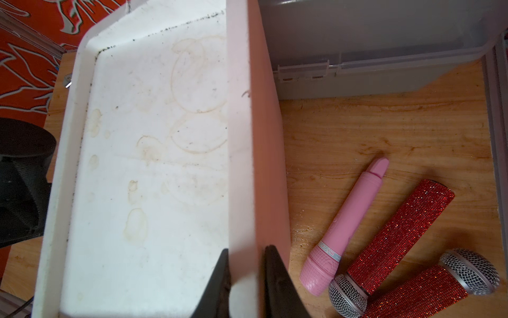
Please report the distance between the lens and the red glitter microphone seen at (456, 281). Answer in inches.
9.3 inches
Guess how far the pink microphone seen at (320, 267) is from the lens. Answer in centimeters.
27.8 centimeters
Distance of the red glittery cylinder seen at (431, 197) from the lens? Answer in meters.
0.259 meters
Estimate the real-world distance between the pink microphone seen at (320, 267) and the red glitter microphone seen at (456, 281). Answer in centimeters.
17.0 centimeters
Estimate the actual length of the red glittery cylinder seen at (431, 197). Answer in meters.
0.181 meters
